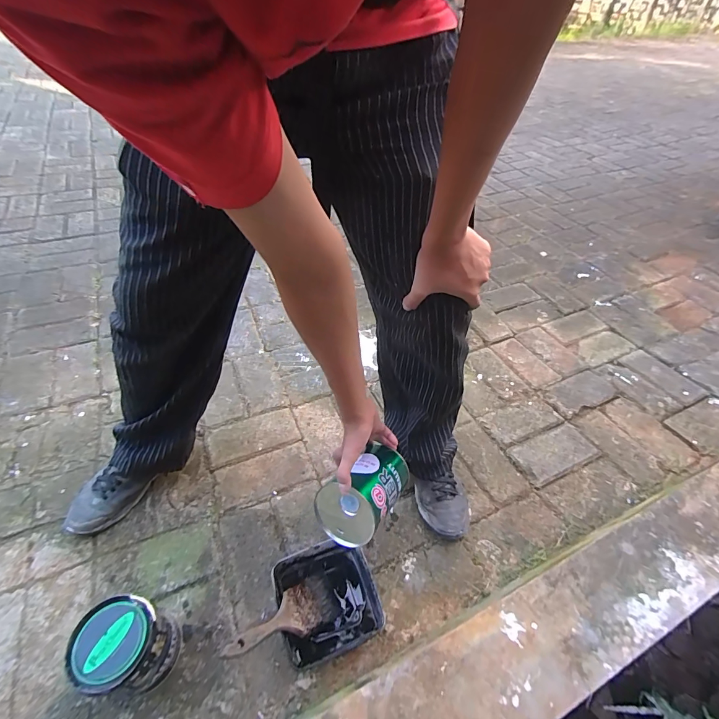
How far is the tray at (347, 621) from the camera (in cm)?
64.8
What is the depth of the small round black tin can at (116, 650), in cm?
54.7
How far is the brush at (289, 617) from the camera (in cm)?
58.0
